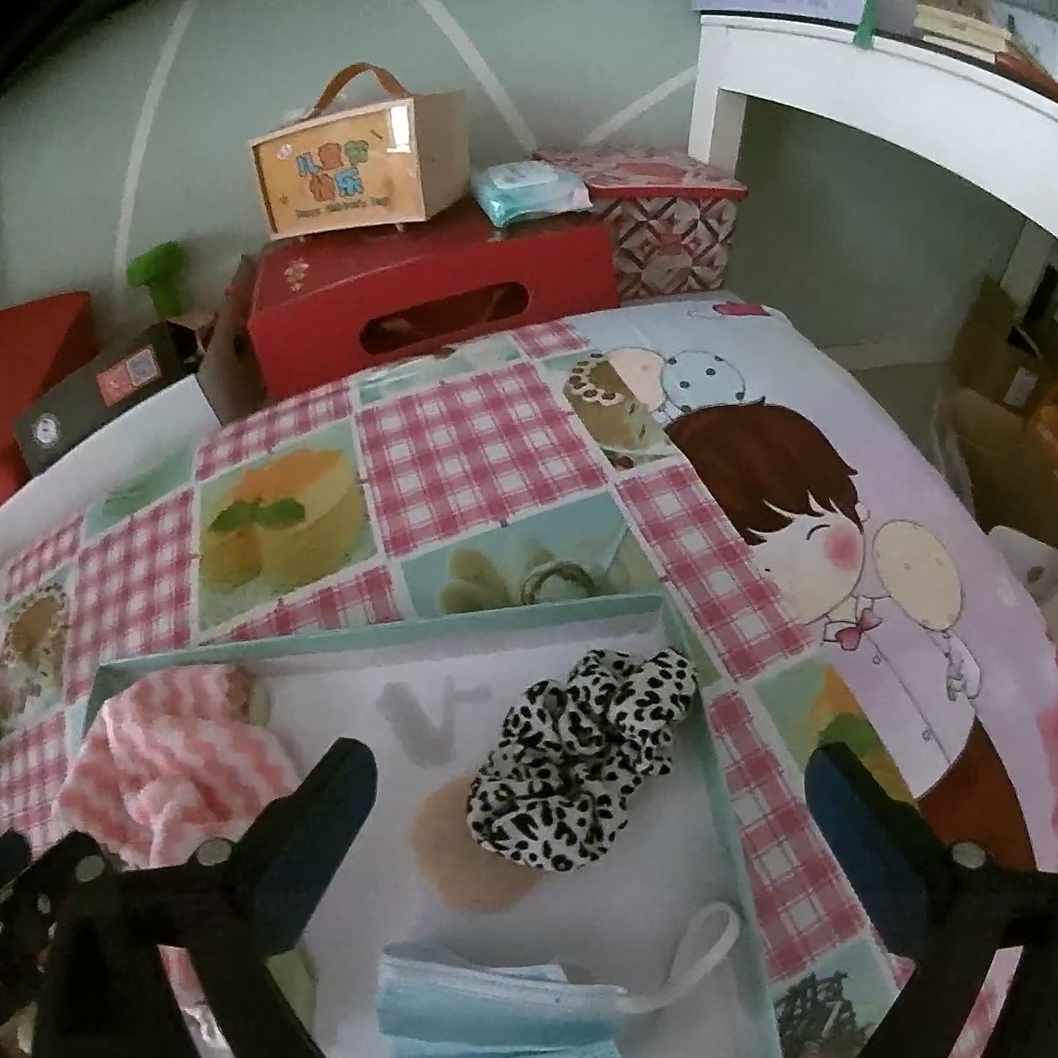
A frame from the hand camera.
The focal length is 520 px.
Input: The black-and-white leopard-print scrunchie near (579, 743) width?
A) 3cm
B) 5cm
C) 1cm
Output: B)
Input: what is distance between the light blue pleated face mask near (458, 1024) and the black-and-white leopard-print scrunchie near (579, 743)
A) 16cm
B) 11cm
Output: B)
